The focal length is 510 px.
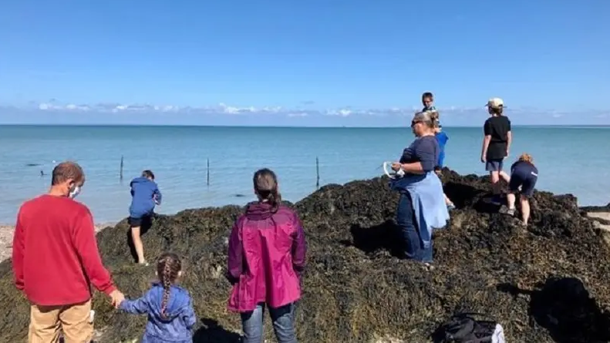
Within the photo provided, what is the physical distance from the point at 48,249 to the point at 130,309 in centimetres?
79

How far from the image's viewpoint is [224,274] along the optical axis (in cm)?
706

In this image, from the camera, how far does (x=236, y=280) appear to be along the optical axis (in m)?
4.26

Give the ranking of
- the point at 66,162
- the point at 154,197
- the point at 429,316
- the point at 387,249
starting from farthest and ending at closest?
the point at 154,197
the point at 387,249
the point at 429,316
the point at 66,162

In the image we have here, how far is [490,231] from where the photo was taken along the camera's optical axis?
800 centimetres

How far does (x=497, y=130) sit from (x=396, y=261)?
11.0ft

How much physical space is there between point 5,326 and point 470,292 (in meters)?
5.60

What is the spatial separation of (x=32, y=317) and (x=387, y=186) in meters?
7.21

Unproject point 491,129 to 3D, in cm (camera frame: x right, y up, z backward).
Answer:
(319, 72, -876)

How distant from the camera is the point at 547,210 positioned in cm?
870

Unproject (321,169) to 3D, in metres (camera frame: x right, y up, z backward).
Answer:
(1.41, 0.20, -44.53)

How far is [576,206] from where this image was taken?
9.44 m

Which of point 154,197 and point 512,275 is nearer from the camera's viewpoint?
point 512,275

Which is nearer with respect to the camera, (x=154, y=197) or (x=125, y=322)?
(x=125, y=322)

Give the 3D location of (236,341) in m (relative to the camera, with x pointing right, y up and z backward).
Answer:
(-0.77, -1.91, -5.75)

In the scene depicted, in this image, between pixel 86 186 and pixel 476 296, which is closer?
pixel 476 296

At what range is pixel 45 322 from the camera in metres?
4.16

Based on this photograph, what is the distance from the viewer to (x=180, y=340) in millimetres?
4187

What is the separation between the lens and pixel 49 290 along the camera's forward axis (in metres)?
4.02

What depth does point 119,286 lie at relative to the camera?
6.92 m

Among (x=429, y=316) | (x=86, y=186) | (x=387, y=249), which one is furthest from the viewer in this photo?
(x=86, y=186)

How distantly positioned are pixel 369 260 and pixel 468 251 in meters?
1.56

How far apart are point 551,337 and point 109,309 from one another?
5175 mm
